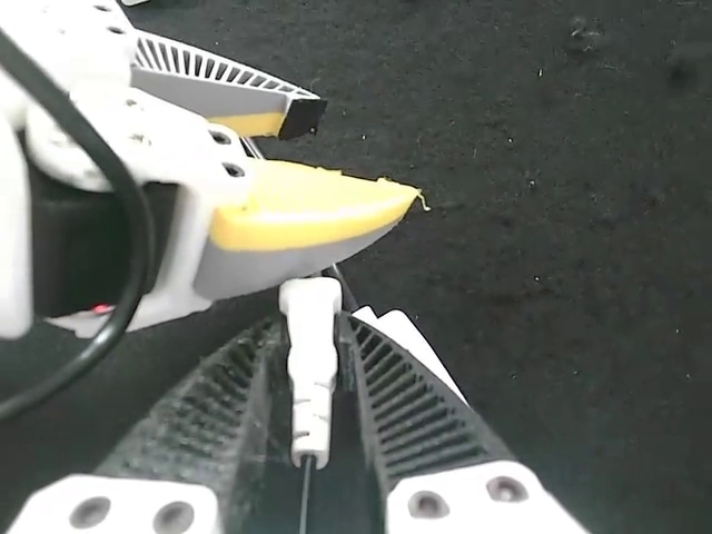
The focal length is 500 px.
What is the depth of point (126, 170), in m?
0.084
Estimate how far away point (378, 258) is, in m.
0.211
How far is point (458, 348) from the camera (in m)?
0.199
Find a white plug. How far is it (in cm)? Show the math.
Pixel: (309, 300)
Edge pixels: (310, 278), (310, 454)
Size in the image = 454 - 278 = 176 px
True size: about 4.2 cm
Depth = focal length * true size / size in the image = 500 * 4.2 / 176 = 11.9 cm
